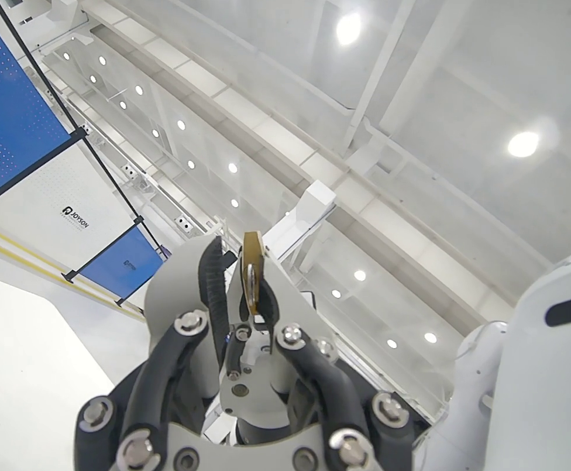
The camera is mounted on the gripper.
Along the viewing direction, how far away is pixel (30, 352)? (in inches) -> 15.5 in
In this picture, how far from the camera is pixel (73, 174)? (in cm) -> 229.3 cm
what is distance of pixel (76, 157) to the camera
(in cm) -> 223.1 cm
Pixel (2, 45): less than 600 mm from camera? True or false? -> false
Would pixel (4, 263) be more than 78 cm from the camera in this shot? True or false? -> true
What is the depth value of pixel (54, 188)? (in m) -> 2.220 m
